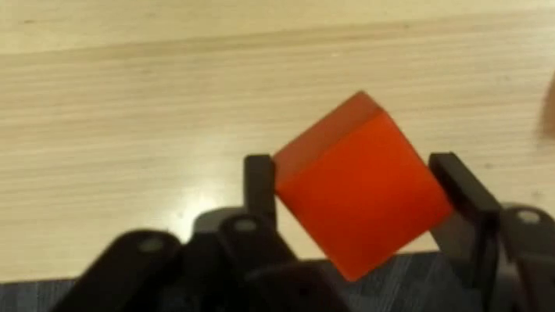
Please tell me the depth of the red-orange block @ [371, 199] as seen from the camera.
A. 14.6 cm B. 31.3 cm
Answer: A. 14.6 cm
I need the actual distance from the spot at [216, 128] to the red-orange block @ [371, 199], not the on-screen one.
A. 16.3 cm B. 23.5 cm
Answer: A. 16.3 cm
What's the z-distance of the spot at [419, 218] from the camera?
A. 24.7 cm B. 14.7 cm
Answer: B. 14.7 cm
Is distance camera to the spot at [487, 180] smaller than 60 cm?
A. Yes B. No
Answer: A. Yes
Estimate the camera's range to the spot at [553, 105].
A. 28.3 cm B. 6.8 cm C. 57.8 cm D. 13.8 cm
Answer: A. 28.3 cm
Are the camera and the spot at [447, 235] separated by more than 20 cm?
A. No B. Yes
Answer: A. No
